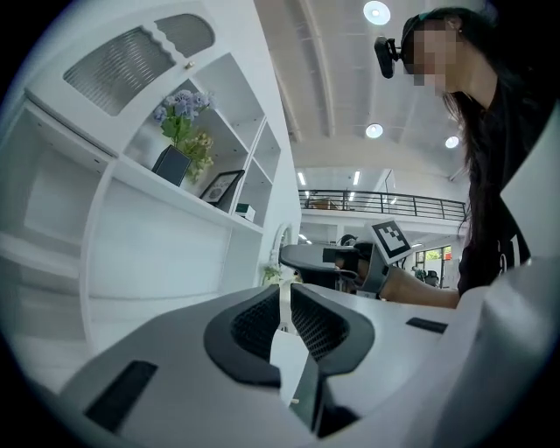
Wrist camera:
deeper of pixel (290, 234) and pixel (310, 139) ... pixel (310, 139)
pixel (262, 326) distance to camera (m) ... 0.08
pixel (233, 165) distance from viewpoint (m) ... 0.59
pixel (401, 222) camera depth (m) ... 3.29
